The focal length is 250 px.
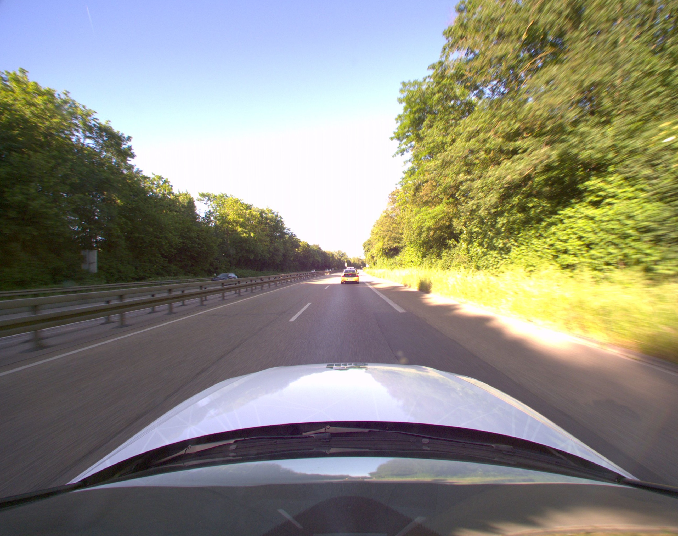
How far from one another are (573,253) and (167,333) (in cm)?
1372

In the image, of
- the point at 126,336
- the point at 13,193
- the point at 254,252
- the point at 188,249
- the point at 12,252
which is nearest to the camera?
the point at 126,336

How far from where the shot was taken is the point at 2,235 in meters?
16.6

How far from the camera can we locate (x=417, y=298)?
1260cm

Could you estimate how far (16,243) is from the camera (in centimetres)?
1938

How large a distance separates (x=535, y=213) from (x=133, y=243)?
38669 mm

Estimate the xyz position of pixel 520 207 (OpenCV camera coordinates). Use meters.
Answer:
(10.06, -3.29, 14.46)

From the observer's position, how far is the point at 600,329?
5.16 meters

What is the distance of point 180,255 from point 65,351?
34421mm

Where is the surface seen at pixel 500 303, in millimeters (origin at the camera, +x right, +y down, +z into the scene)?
(5199, 1209, 8401)

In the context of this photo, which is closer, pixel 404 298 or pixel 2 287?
pixel 404 298

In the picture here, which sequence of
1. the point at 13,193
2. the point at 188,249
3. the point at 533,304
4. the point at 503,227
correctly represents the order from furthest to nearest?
the point at 188,249, the point at 13,193, the point at 503,227, the point at 533,304

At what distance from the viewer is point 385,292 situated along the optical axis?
1542 cm

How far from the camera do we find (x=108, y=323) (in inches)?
336

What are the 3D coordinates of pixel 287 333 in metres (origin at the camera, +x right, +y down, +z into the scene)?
(-1.34, 1.55, 6.00)

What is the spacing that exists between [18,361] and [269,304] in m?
6.84

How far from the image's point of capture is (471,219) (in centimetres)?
1482

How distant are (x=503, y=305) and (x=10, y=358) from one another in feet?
39.1

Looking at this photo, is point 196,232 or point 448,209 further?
point 196,232

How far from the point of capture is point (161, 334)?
5.93m

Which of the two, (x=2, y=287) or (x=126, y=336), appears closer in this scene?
(x=126, y=336)

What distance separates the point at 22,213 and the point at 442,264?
31980mm

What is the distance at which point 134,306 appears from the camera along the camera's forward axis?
24.3ft
